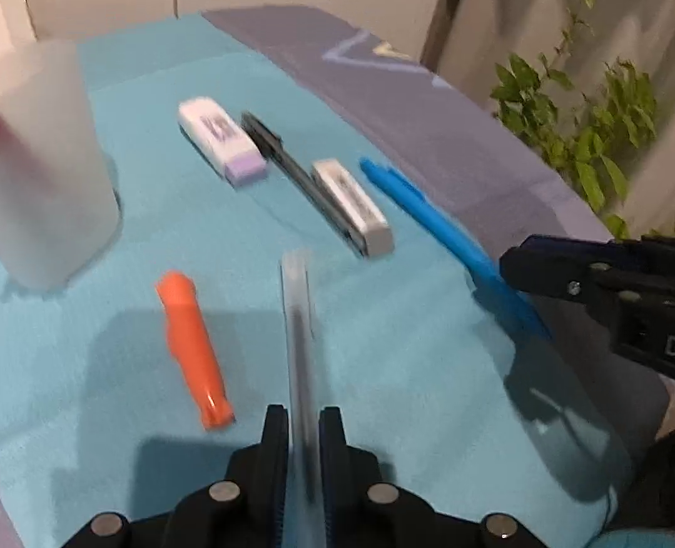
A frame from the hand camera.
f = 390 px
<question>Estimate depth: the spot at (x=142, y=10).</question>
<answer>446 millimeters.</answer>
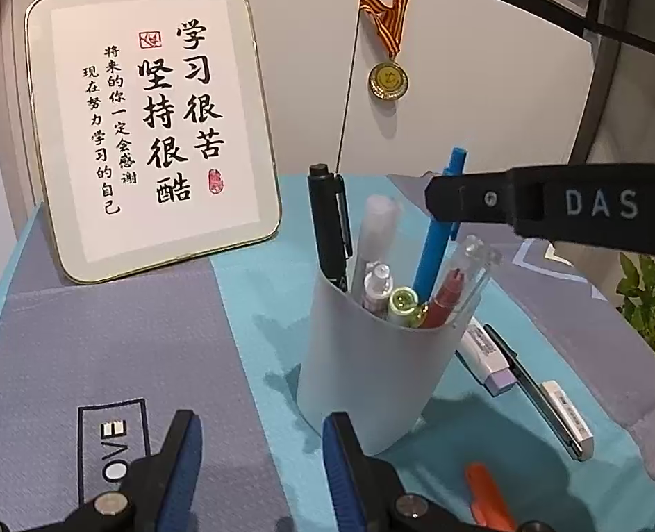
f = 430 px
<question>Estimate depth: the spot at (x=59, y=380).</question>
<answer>207 millimeters.</answer>
